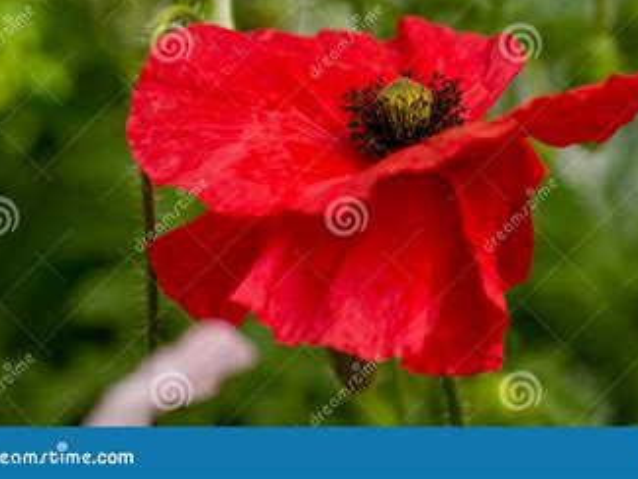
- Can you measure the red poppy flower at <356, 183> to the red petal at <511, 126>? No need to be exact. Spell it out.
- Twenty-two millimetres
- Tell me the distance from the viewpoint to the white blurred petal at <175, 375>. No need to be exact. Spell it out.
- Three hundred eighty-four millimetres
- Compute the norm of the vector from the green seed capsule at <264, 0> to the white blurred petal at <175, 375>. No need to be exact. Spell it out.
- Fifty-nine millimetres
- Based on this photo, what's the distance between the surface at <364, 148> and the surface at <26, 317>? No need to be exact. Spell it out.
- One hundred forty millimetres
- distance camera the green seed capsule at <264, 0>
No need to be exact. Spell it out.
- Three hundred seventy-five millimetres
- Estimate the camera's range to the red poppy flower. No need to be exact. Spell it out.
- Three hundred twenty-nine millimetres
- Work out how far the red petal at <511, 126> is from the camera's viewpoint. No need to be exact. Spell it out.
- Three hundred twenty-seven millimetres
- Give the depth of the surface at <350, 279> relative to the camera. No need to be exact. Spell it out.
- Three hundred thirty-two millimetres
